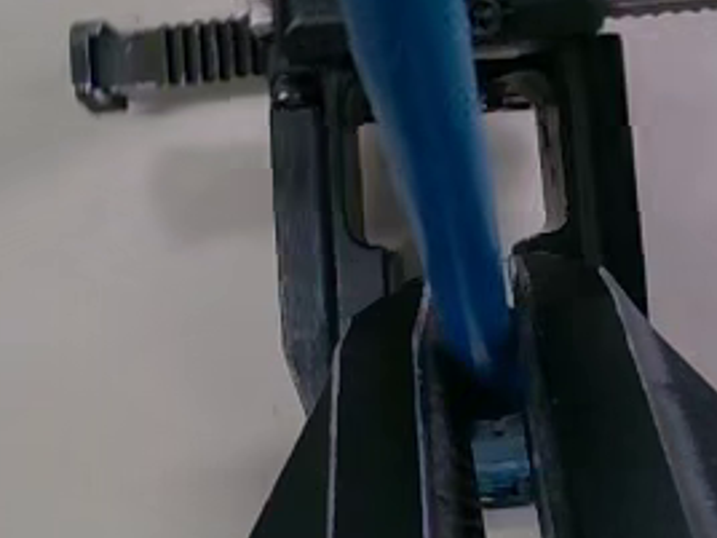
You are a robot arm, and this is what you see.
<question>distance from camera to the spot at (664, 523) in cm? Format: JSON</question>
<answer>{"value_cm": 6.4}</answer>
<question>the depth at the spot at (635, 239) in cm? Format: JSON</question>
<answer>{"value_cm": 13.3}</answer>
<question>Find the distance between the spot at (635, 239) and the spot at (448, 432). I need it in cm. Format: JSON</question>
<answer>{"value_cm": 6.6}</answer>
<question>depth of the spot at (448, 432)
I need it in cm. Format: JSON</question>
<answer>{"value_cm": 7.6}</answer>
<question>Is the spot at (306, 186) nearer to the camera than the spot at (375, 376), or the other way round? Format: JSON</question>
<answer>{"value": "spot at (375, 376)"}</answer>
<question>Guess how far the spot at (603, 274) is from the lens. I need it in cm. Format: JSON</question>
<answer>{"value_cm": 8.7}</answer>
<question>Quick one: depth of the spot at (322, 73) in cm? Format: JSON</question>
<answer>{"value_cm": 12.6}</answer>
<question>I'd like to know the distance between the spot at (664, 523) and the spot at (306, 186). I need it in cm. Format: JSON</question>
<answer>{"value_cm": 7.1}</answer>
